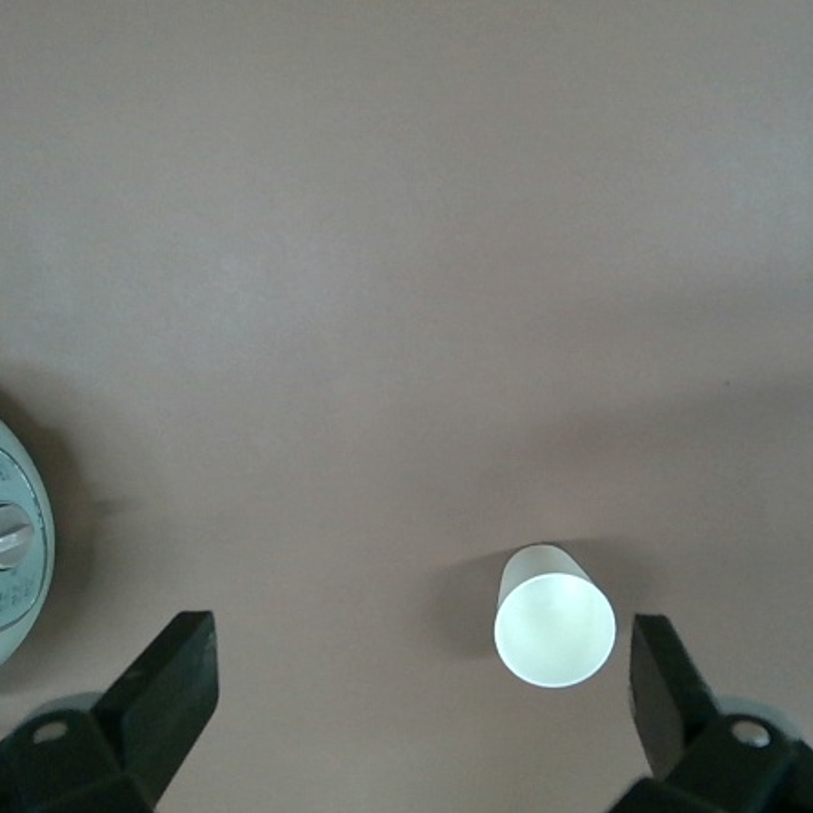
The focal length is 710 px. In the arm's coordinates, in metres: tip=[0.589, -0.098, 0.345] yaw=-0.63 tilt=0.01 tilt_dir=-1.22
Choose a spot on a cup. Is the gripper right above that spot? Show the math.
Cup: at (553, 622)
Spot straight below the gripper: (451, 427)
Offset right in the picture: about 0.062 m
Offset up in the picture: about -0.111 m
Picture right, in the arm's axes = (cos(yaw), sin(yaw)) = (cos(-0.63), sin(-0.63)) = (0.808, -0.589)
Picture up, in the arm's axes = (-sin(yaw), cos(yaw)) = (0.589, 0.808)
Move = offset right * picture right + offset up * picture up = 0.062 * (0.808, -0.589) + (-0.111) * (0.589, 0.808) = (-0.015, -0.126) m
Goal = tip + move = (0.589, -0.098) + (-0.015, -0.126) = (0.574, -0.224) m
Distance to move = sqrt((-0.015)^2 + (-0.126)^2) = 0.127 m
Lined up (within 0.02 m)? 0.127 >= 0.02, so no
